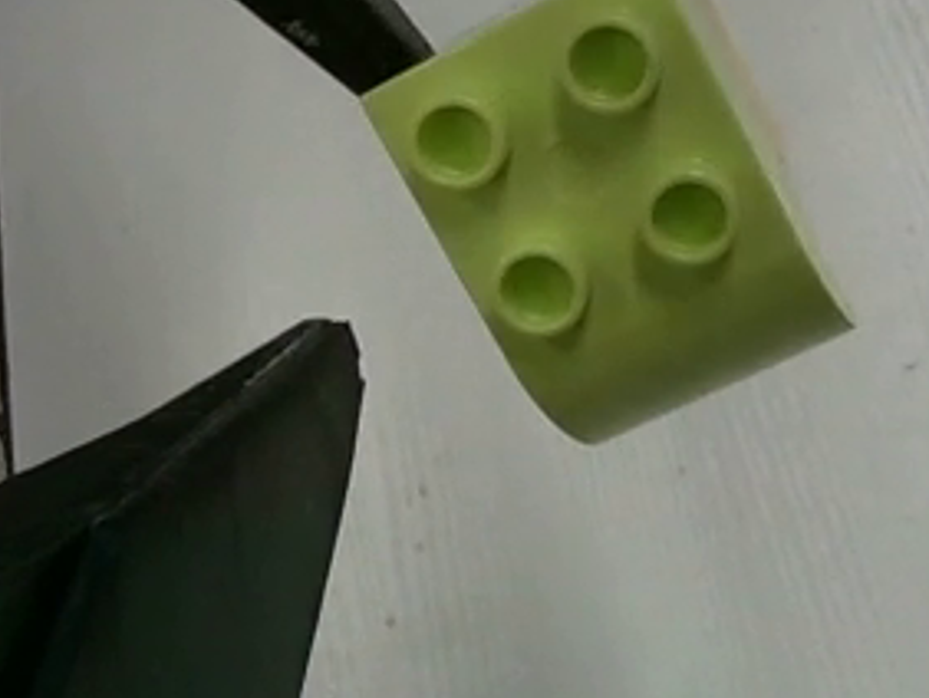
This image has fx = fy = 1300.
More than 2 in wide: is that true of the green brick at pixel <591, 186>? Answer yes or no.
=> No
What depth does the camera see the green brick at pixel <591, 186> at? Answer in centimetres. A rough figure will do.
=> 12
